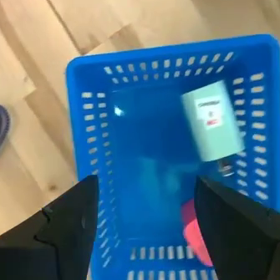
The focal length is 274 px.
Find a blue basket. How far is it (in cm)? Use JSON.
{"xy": [93, 93], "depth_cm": 17.6}
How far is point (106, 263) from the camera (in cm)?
17.8
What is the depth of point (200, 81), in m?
0.194
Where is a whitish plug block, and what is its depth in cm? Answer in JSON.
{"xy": [212, 119], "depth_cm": 15.7}
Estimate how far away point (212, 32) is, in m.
0.191
